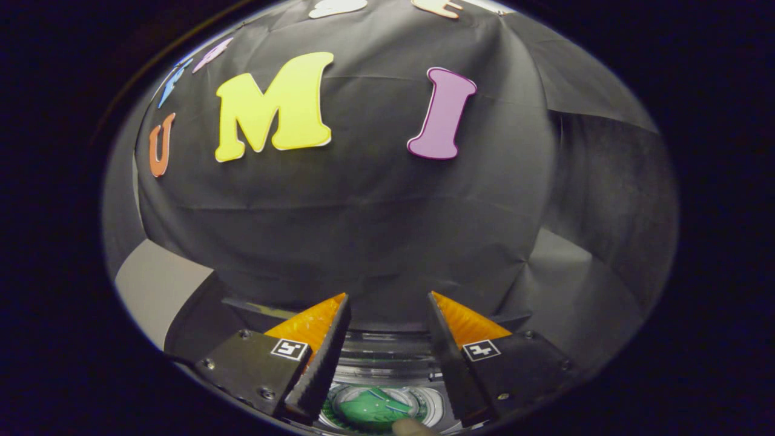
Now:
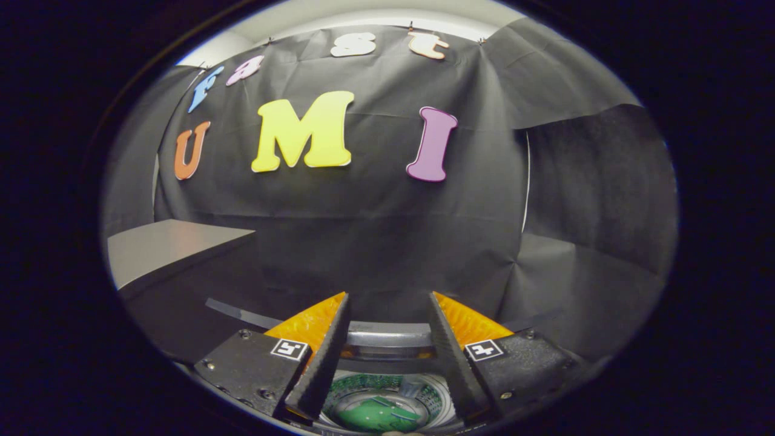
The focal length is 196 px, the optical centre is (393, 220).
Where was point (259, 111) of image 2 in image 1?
[218, 91]
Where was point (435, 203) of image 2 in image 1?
[442, 184]
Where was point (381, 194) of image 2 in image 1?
[373, 177]
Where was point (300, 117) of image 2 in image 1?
[264, 90]
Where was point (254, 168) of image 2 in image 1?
[218, 158]
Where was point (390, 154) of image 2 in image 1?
[385, 128]
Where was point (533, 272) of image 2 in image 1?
[543, 275]
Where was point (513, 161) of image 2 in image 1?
[542, 144]
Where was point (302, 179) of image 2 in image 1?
[274, 165]
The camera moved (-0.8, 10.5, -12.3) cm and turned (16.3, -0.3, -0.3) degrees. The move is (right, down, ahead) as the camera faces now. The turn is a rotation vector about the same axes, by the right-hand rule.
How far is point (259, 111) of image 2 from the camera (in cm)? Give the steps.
Same point in image 1: (218, 91)
Lens distortion: too large to triangulate
Depth ≈ 48.3 cm
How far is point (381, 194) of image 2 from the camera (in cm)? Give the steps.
Same point in image 1: (373, 177)
Lens distortion: small
Without the rotation = (373, 177) rotated by (-16.3, 0.3, 0.3) degrees = (375, 233)
Parallax in y = 233 − 194 = 39 px
Pixels from centre = 233 − 220 = 13 px
Depth = (focal length × move down − pixels from centre × move ahead) ÷ parallax = (196 × 10.5 − 13 × (-12.3)) ÷ 39 = (2058 − (-159.9)) ÷ 39 = 2217.9 ÷ 39 = 56.9 cm
